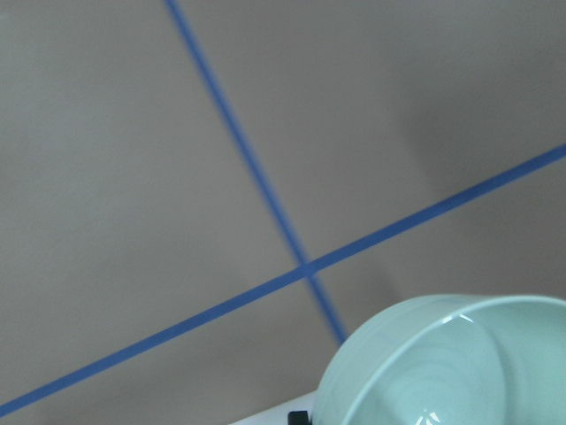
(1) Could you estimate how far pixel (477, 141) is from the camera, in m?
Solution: 0.339 m
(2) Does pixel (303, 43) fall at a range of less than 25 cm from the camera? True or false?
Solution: False
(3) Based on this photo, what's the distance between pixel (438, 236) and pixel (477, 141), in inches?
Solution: 3.4 in
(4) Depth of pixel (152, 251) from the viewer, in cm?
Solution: 37.0 cm
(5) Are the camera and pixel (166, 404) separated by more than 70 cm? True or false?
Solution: False
